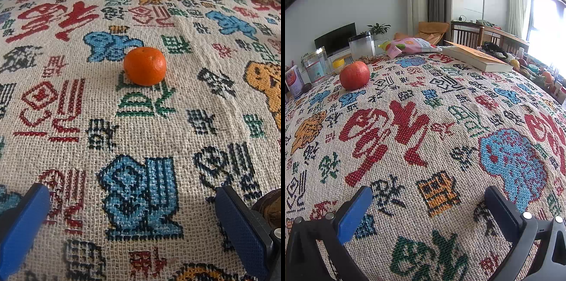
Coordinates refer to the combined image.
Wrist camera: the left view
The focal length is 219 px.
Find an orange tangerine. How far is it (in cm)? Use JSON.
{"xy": [145, 65], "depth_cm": 15.3}
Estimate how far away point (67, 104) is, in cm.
15.6
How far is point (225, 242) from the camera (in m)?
0.098
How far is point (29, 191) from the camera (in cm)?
9.7
